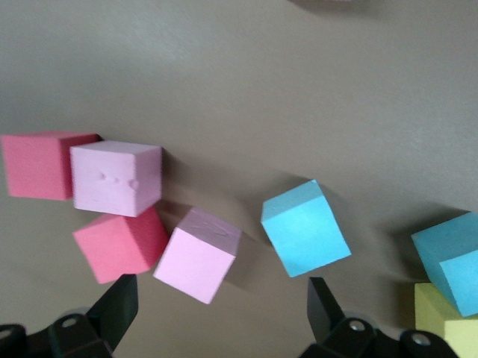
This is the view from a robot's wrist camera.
When swapping the light blue block @ 305,227 and the pink block @ 198,254, which object travels toward the right of the frame: the light blue block @ 305,227 or the pink block @ 198,254?
the pink block

Suppose each object is pasted where the other one was. Is the light blue block @ 305,227 now to the right or left of the pink block @ 198,254?
left

